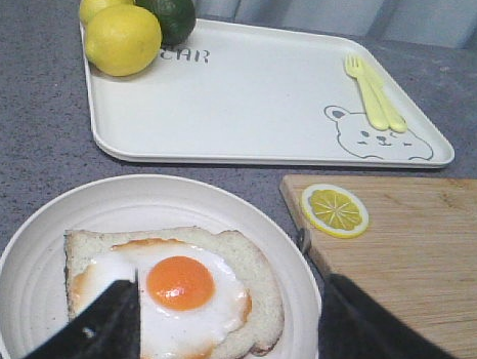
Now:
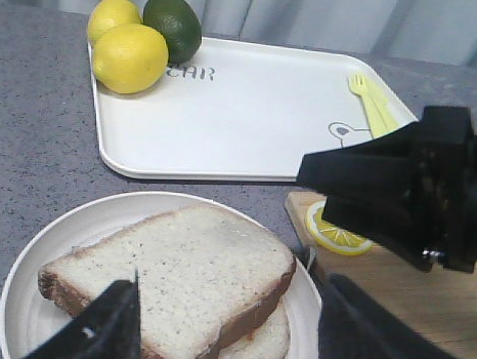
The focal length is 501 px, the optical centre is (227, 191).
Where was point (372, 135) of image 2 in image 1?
[367, 118]
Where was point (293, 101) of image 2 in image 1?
[288, 84]
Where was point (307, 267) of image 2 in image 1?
[302, 250]
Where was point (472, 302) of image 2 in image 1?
[465, 283]
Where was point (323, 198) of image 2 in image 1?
[318, 181]
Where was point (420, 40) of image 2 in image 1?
[416, 23]
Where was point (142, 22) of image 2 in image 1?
[135, 3]
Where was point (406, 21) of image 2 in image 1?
[403, 3]
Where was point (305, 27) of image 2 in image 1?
[300, 9]
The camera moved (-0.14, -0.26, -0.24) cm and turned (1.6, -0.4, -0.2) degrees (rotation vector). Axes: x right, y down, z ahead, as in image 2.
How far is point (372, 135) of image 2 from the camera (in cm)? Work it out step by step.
Match in image 1: (367, 118)
Lens distortion: small
Without the rotation = (367, 118) rotated by (-1.6, 0.4, 0.2) degrees = (370, 133)
Shift in x = 370 - 372 = -2 px, too small to triangulate
Depth ≈ 56.7 cm
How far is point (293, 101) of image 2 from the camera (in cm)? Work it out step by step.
Match in image 1: (288, 84)
Lens distortion: small
Without the rotation = (288, 84) rotated by (-1.6, 0.4, 0.2) degrees = (292, 99)
Shift in y = 99 - 101 = -2 px, too small to triangulate
Depth ≈ 58.6 cm
